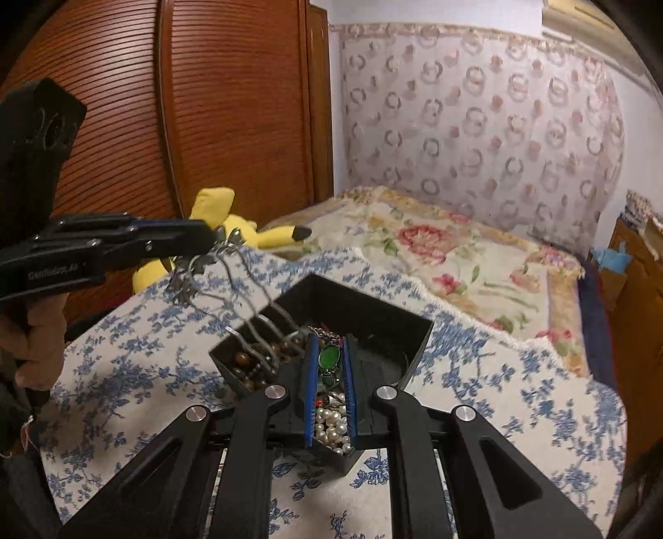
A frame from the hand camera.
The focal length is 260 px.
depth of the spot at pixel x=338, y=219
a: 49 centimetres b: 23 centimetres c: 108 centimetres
c
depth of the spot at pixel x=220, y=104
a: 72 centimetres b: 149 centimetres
a
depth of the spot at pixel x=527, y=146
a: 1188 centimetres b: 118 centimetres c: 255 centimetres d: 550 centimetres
b
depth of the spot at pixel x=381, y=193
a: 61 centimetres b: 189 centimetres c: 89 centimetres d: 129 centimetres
d
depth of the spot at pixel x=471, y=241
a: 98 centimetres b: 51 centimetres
a
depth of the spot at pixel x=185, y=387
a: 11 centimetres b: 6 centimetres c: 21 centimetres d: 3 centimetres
c
